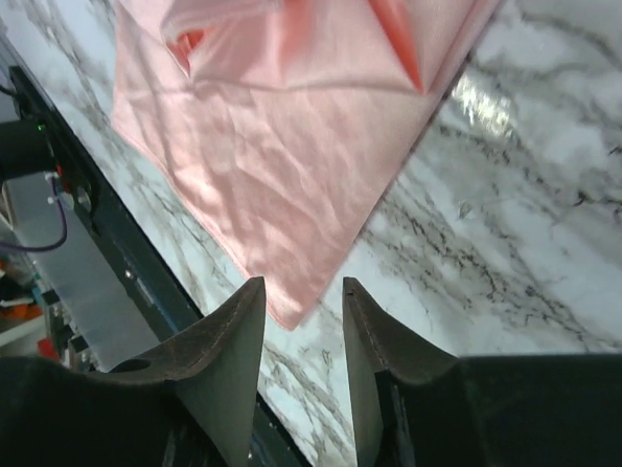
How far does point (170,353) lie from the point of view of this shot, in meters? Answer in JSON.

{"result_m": 0.082}

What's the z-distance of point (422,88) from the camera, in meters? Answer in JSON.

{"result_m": 0.150}

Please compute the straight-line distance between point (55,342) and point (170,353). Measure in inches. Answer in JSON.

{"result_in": 41.4}

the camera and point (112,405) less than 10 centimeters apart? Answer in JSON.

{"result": true}

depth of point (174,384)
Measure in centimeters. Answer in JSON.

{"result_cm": 5.8}

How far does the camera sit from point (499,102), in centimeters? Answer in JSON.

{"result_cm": 14.4}

